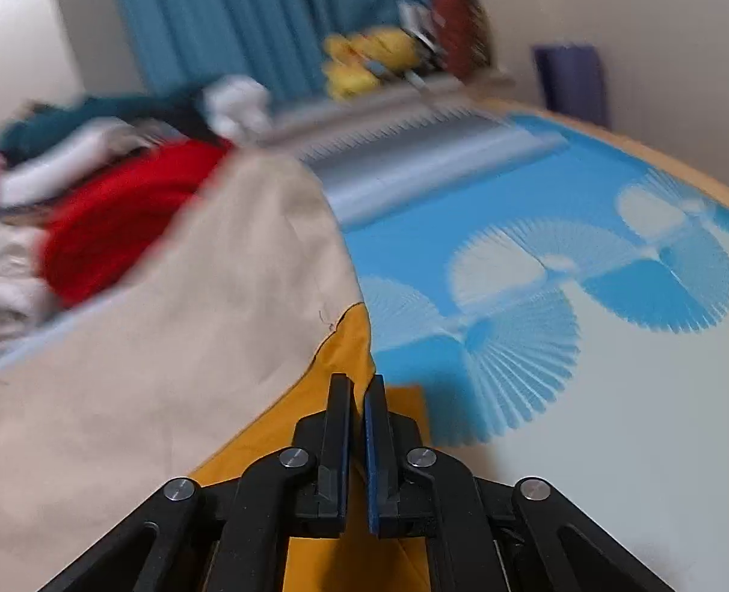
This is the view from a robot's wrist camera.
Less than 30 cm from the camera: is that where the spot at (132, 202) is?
Nope
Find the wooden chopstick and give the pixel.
Not in the image
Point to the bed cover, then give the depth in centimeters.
(653, 421), 23 cm
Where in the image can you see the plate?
Plate not found
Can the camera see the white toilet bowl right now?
Nope
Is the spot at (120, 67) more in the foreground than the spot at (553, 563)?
Nope
